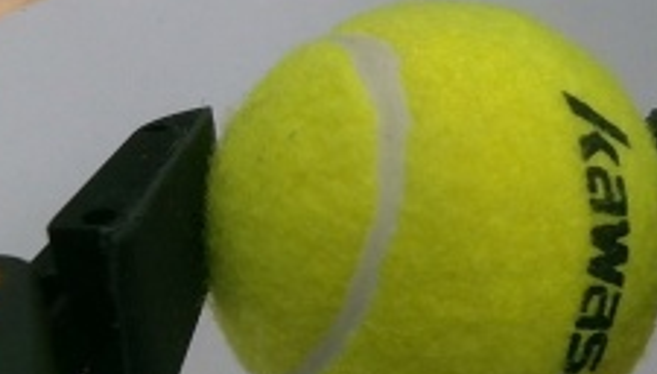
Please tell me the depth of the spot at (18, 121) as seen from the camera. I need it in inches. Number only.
11.2
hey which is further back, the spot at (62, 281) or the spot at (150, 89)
spot at (150, 89)
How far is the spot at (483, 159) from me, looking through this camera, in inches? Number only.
3.0
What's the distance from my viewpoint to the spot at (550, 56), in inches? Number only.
3.3
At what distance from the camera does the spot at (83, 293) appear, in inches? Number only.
3.1
